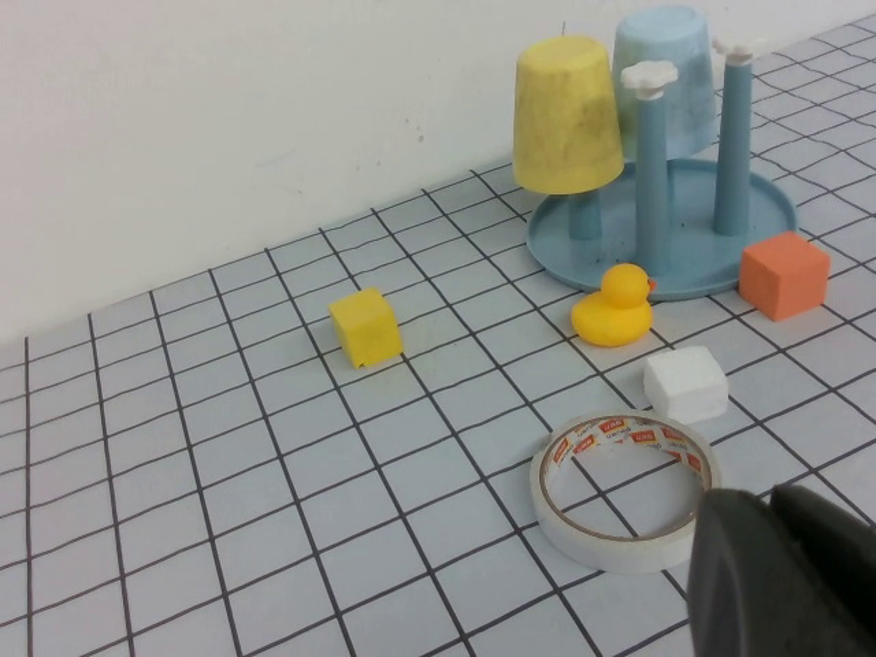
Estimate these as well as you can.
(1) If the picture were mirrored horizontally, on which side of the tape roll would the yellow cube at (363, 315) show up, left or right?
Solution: right
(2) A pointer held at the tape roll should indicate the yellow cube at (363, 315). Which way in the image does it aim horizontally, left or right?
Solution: left
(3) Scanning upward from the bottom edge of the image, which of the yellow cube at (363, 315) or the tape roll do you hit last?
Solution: the yellow cube
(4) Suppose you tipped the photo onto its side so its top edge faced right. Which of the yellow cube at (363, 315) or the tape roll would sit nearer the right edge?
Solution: the yellow cube
